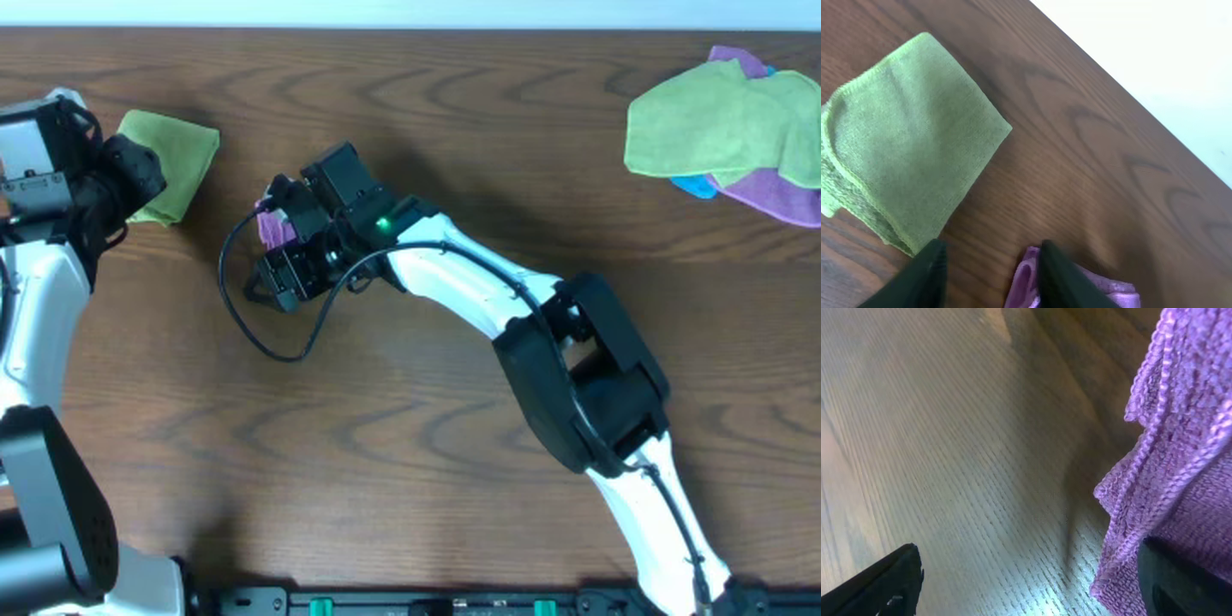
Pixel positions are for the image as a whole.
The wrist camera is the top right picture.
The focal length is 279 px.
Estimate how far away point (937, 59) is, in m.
0.22
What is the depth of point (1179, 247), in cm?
39.3
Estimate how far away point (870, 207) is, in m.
0.17
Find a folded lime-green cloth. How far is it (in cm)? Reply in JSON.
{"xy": [892, 146], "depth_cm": 19.1}
